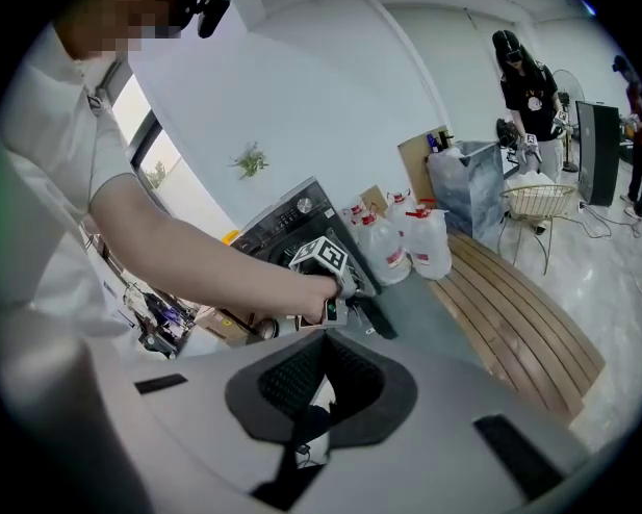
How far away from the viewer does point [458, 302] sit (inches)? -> It's about 29.7 in away.
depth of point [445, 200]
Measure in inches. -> It's roughly 48.2 in from the lens.
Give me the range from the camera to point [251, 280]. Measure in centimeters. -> About 18.7 cm.
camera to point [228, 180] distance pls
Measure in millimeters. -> It's roughly 1238 mm from the lens.
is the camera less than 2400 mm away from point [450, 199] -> yep
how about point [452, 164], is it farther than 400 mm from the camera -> yep
